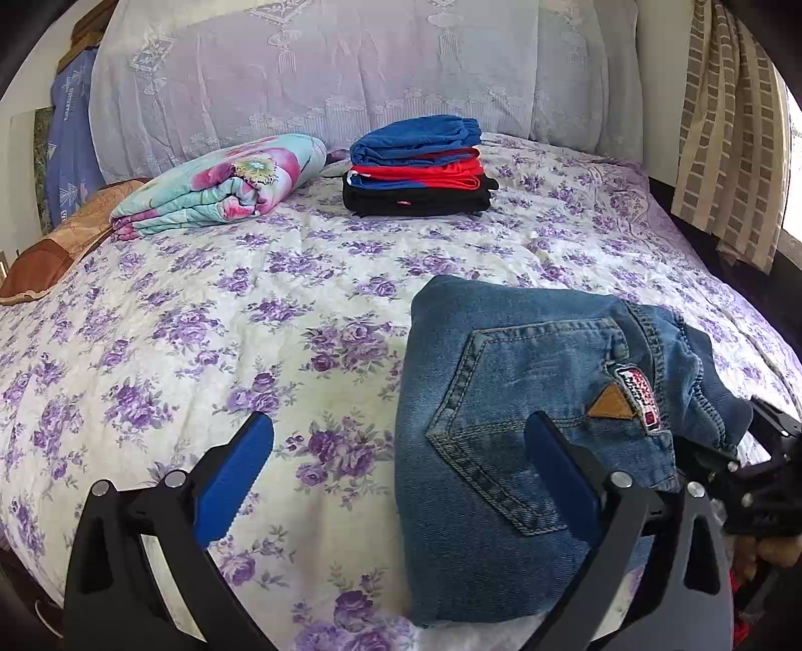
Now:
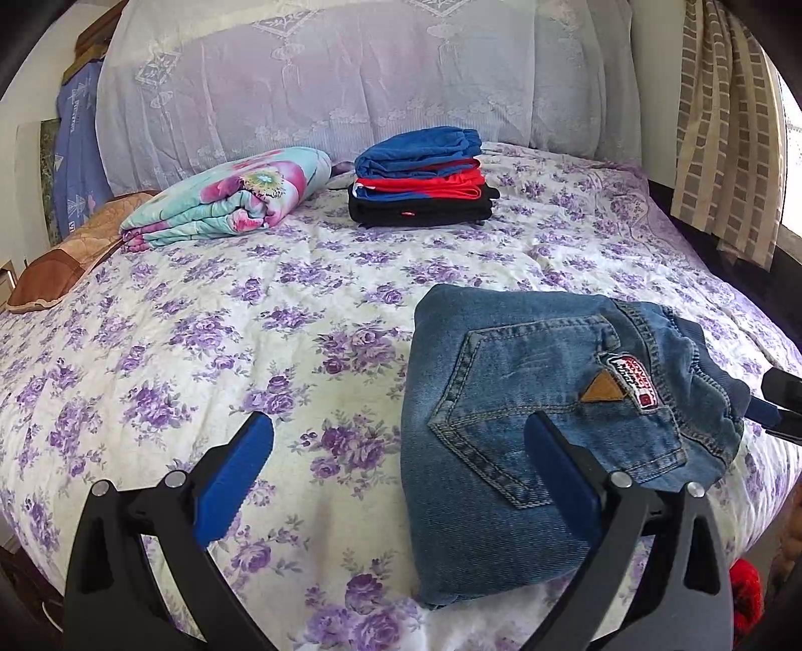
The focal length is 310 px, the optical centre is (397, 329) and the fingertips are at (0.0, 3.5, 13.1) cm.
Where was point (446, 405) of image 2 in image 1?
[446, 413]
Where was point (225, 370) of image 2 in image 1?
[209, 366]
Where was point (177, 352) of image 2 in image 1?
[160, 347]
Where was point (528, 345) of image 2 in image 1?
[535, 350]
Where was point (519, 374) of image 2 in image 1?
[525, 382]
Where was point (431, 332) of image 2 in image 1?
[431, 329]
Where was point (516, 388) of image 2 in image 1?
[522, 398]
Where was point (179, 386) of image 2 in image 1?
[161, 384]
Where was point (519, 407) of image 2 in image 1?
[526, 419]
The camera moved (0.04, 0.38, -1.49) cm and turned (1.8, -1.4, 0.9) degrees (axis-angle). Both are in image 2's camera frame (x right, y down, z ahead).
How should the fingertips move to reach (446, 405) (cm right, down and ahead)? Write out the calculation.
Same point in image 1: (446, 413)
Lens distortion: small
With the camera's turn undone = (446, 413) rotated by (-1.8, 1.4, -0.9) degrees = (456, 423)
Disparity in y = 423 - 405 = 18 px
Pixels from centre = 423 - 329 = 94 px
Depth = (focal length * move down - pixels from centre * move ahead) / disparity = (310 * 0.38 - 94 * (-1.49)) / 18 = (117.8 - (-140.06)) / 18 = 257.86 / 18 = 14.3 cm
Right of the camera = (x - centre x) * depth / focal length = (446 - 397) * 14.3 / 310 = 2.3 cm
Down from the camera = (y - centre y) * depth / focal length = (405 - 329) * 14.3 / 310 = 3.5 cm
Offset = (right, down, depth) - fingertips = (2.3, 3.5, 14.3) - (0.0, 3.5, 13.1) = (2.3, 0.0, 1.2) cm
Between the fingers? maybe
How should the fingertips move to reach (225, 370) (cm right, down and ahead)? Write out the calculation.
Same point in image 1: (209, 366)
Lens distortion: too large to triangulate
Depth by eye: about 22.1 cm
Right of the camera: about -14.0 cm
Down from the camera: about 3.3 cm
Offset = (right, down, depth) - fingertips = (-14.0, 3.3, 22.1) - (0.0, 3.5, 13.1) = (-14.0, -0.2, 9.0) cm
Between the fingers? no
